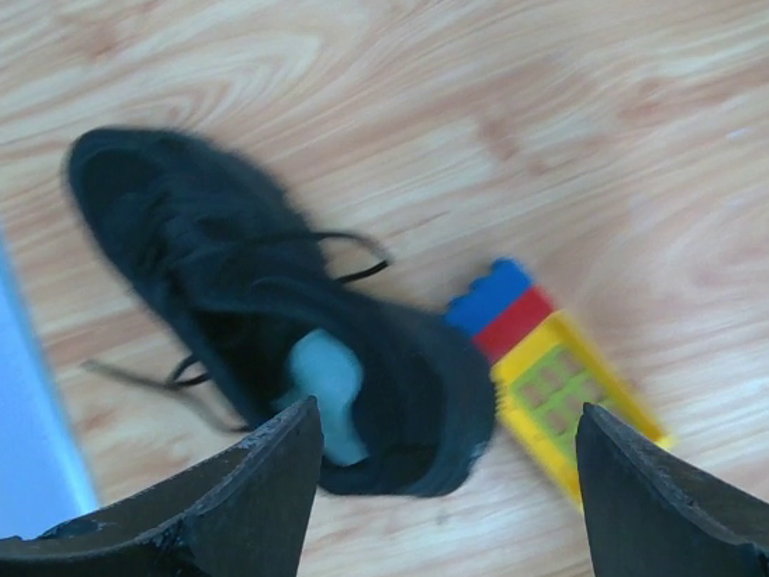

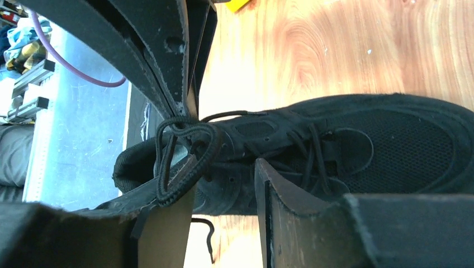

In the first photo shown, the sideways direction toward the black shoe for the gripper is left.
